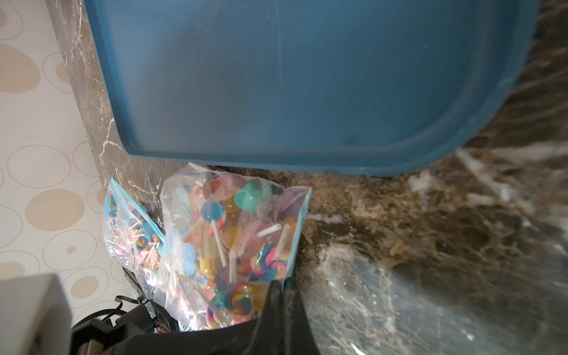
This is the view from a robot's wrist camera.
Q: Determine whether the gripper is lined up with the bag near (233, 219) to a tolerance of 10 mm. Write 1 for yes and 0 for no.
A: 0
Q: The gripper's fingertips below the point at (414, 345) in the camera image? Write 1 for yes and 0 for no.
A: 0.
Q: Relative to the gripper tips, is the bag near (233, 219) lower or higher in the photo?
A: The bag near (233, 219) is higher in the photo.
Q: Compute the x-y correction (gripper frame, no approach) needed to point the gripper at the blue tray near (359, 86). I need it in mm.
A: The gripper should go 31 mm right and 82 mm up.
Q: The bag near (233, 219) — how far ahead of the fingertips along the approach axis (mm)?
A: 40 mm.
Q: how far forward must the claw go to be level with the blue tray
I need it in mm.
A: About 26 mm along the axis.
